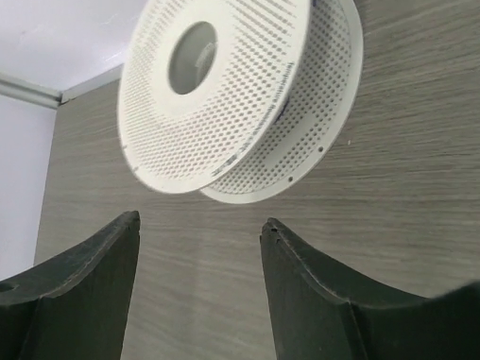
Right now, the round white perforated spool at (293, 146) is 14.0 centimeters from the gripper tips.
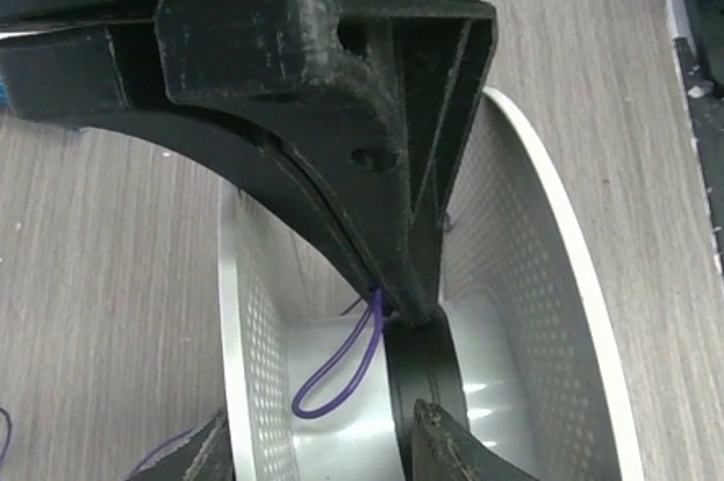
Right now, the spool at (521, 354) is 5.1 centimeters from the gripper tips.
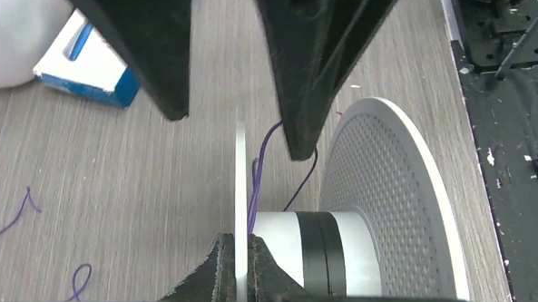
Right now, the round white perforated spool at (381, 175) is 6.7 centimeters from the gripper tips.
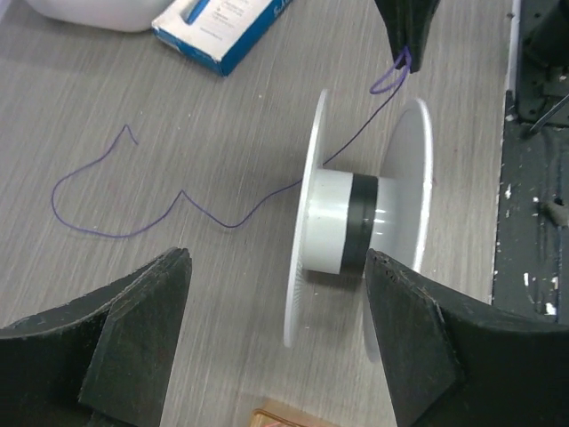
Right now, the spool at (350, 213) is 10.8 centimeters from the gripper tips.
